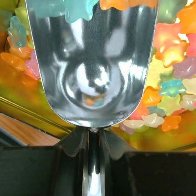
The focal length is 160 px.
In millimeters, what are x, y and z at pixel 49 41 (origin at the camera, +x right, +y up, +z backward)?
(-24, 28, -81)

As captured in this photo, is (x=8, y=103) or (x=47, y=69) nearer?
(x=47, y=69)

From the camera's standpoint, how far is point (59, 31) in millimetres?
79

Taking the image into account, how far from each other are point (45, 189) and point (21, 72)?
130 millimetres

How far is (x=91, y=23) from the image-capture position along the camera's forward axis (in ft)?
0.253

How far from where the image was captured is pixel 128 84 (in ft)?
0.290

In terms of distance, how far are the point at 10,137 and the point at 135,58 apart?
0.292 metres

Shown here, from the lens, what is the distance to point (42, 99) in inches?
5.53

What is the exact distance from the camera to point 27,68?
0.443 feet

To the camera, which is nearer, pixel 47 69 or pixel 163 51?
pixel 47 69

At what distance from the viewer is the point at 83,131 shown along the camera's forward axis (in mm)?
103

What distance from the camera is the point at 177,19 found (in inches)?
3.76

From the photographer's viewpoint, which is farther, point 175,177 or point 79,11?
point 79,11

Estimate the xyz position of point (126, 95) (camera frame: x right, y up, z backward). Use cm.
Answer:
(1.6, 0.1, -9.1)

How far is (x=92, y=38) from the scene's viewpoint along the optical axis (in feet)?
0.262

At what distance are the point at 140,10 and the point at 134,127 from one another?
0.125 meters

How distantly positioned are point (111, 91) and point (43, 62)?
0.129 feet
